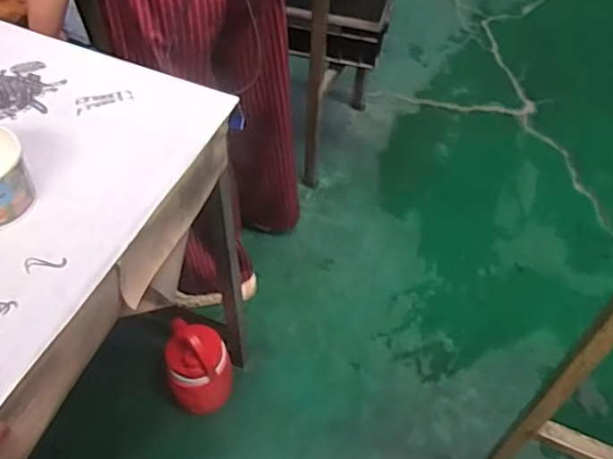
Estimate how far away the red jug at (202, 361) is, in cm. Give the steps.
Edge pixels: (197, 323), (197, 415)
Physical size: about 18.8 cm
Apparent size = 415 - 323 = 92 px
Focal length: about 610 px
Distance from the camera = focal length * physical size / apparent size = 610 * 18.8 / 92 = 124.7 cm
